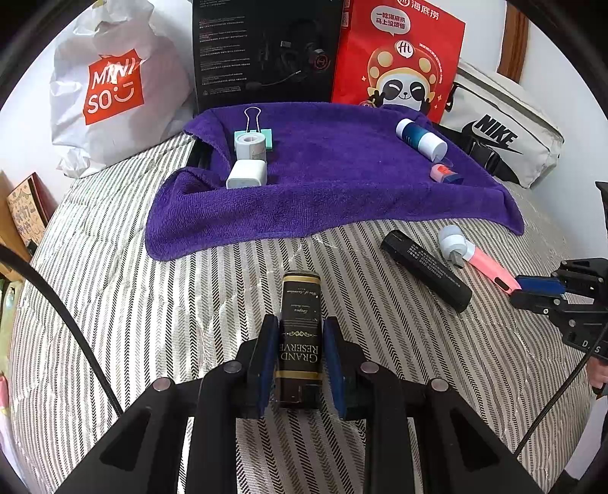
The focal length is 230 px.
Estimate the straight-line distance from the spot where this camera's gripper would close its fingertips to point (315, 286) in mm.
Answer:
24

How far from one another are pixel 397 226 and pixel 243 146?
149mm

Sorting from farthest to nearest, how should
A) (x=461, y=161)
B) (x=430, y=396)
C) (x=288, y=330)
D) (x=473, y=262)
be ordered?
(x=461, y=161) → (x=473, y=262) → (x=288, y=330) → (x=430, y=396)

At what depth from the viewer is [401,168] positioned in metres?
0.233

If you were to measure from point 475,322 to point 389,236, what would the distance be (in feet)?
0.307

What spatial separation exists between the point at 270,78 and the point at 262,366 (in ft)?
1.163

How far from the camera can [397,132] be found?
0.931 ft

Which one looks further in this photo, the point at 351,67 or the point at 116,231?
the point at 351,67

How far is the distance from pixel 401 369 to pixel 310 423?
0.059 meters

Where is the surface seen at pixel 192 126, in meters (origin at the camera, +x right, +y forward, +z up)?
(-0.124, 0.215, 0.158)

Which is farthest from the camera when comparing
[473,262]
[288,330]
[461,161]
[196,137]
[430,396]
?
[461,161]

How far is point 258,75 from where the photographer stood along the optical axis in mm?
248

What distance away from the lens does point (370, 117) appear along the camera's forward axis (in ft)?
0.935

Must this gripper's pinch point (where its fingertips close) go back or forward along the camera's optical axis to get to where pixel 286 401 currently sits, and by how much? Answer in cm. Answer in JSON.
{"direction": "back", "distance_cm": 3.2}

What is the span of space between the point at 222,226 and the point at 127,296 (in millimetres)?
85

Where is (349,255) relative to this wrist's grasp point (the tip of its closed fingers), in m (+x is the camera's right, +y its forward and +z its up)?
(0.034, 0.029, 0.041)

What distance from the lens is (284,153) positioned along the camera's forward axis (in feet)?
0.750

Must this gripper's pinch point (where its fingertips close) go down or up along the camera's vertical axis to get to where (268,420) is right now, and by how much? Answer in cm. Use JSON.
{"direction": "down", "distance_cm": 4.3}

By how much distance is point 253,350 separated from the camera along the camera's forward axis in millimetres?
91

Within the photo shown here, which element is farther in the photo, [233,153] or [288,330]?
[233,153]

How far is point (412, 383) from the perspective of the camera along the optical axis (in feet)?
0.235

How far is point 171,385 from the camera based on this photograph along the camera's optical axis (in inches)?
2.53

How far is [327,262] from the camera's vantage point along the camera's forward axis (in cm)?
15.5

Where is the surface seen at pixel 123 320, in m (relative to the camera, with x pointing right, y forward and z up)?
(-0.116, 0.117, -0.037)

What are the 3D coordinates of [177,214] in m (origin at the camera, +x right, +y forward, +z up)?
(-0.078, 0.131, 0.031)

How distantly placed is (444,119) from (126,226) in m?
0.541

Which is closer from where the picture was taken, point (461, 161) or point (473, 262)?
point (473, 262)
